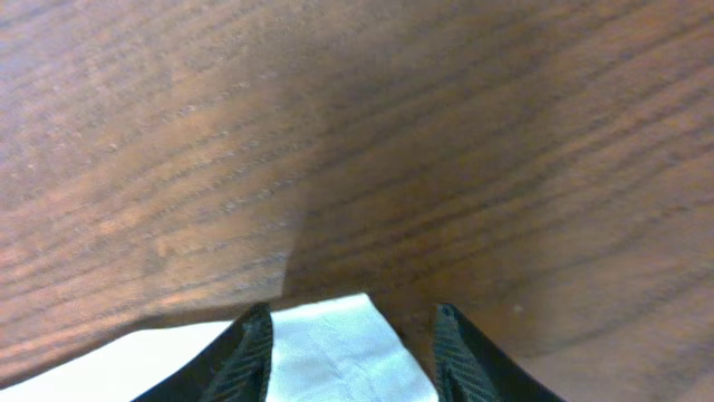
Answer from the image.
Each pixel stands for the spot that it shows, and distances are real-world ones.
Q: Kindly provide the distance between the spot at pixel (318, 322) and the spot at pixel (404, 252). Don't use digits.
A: Three centimetres
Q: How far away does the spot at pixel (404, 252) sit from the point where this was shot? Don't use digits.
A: Ten centimetres
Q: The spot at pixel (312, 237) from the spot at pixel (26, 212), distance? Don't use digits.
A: Ten centimetres
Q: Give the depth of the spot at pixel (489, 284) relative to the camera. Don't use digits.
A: Ten centimetres
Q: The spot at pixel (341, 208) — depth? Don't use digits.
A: Ten centimetres
